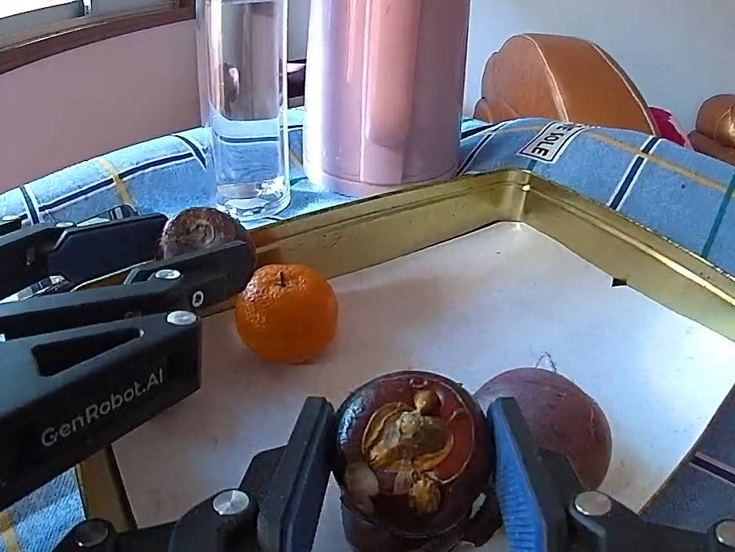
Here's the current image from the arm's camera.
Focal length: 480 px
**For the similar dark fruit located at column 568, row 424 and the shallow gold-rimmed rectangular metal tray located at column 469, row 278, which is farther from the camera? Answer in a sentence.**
The farther one is the shallow gold-rimmed rectangular metal tray.

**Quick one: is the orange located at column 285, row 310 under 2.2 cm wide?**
no

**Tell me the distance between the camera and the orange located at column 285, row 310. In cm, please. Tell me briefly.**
Somewhere near 19.4 cm.

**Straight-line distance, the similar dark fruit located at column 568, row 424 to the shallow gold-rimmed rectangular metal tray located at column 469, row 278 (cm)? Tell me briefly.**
Roughly 14.8 cm in a straight line.

